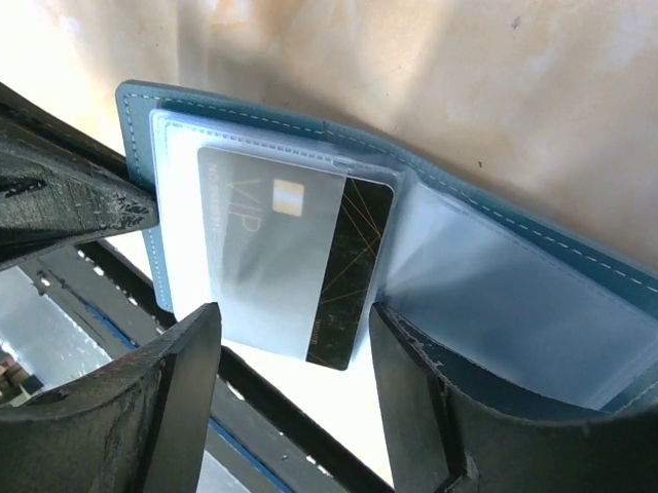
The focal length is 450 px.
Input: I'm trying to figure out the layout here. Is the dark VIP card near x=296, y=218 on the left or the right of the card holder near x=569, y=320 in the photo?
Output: left
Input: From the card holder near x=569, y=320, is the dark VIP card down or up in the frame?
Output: up
